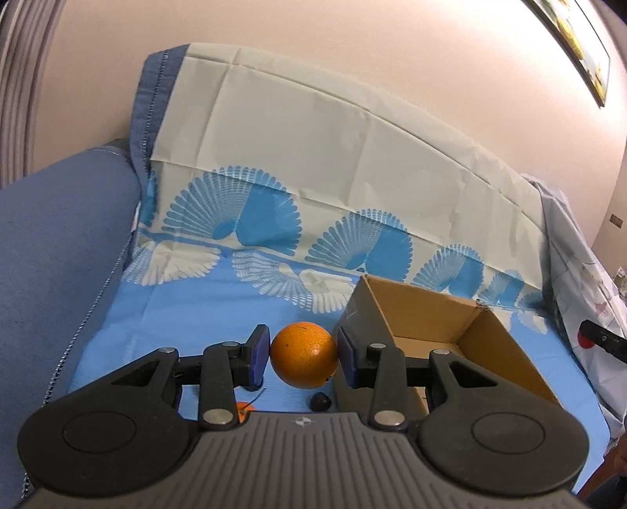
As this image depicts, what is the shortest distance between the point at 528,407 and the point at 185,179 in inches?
21.85

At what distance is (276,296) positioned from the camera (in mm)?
515

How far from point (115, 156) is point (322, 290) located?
18.92 inches

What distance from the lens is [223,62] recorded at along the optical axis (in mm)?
453

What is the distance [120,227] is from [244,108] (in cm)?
31.2

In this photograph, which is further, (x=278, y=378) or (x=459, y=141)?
(x=459, y=141)

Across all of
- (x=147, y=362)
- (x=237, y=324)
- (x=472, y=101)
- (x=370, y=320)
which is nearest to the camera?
(x=147, y=362)

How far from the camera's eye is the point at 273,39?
0.56 m

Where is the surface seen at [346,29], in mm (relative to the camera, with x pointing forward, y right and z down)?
(570, 107, -598)

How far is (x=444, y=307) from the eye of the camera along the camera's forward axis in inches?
18.30

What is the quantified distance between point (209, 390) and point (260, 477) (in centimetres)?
3.3

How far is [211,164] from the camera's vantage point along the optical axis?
500mm

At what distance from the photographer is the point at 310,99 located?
1.693 feet

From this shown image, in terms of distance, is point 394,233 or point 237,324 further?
point 394,233

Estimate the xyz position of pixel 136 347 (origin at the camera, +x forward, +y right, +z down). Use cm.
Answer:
(31.8, -21.9, 11.1)

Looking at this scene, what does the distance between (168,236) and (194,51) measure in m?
0.38

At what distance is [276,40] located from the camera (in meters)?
0.56

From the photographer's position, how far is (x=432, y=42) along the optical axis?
61.1 centimetres

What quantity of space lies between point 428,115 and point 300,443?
742 mm

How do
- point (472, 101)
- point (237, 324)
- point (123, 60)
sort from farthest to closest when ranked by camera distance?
point (472, 101), point (123, 60), point (237, 324)

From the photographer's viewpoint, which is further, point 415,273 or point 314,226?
point 415,273

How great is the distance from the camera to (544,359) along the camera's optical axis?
61.8cm

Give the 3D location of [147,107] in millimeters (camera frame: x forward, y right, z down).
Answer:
(438, -301, -294)
